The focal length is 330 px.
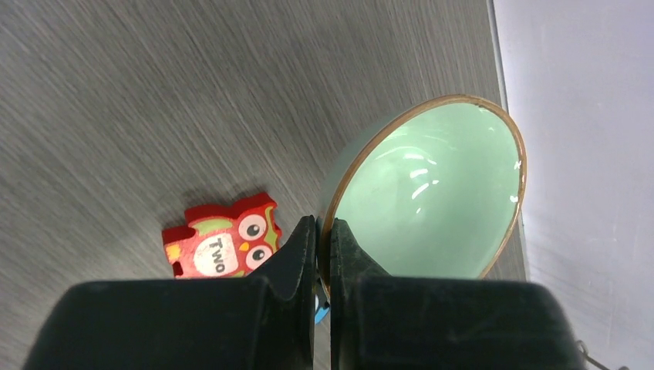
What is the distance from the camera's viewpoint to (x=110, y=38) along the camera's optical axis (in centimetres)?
16.0

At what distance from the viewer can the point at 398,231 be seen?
0.617ft

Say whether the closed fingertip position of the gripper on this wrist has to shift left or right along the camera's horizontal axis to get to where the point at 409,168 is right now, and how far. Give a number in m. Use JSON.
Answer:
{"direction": "right", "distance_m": 0.047}

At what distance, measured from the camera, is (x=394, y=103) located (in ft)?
0.83

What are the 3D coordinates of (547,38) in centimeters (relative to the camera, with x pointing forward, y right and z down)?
(26.8, 18.0, -12.1)

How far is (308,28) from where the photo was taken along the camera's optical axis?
20.4 centimetres

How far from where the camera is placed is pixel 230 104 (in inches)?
7.72

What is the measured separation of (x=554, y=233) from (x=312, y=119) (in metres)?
0.34

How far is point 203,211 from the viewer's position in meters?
0.20

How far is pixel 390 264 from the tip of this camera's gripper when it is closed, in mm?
59

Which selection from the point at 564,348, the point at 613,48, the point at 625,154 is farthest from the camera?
the point at 625,154

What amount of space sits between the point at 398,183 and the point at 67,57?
0.565 feet

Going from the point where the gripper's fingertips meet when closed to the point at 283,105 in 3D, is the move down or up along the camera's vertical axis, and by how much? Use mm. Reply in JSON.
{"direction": "up", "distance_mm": 70}

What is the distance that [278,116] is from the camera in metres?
0.21

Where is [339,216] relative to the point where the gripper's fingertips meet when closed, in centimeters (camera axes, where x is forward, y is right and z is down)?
(1.3, 0.9, -0.4)

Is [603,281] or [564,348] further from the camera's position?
[603,281]

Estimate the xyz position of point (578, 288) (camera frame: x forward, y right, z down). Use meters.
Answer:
(0.415, 0.317, 0.128)

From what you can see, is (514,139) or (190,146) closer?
(514,139)

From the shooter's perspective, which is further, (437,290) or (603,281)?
(603,281)

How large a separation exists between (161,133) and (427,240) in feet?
0.53

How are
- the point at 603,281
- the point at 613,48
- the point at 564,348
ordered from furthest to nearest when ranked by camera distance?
the point at 603,281 → the point at 613,48 → the point at 564,348

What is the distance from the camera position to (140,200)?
0.19m

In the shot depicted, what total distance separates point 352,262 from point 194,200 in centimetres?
14.2

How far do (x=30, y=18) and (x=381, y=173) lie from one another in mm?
173

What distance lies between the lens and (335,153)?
0.794 feet

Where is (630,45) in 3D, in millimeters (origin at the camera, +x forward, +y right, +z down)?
(228, 210, -98)

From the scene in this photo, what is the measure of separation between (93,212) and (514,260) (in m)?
0.45
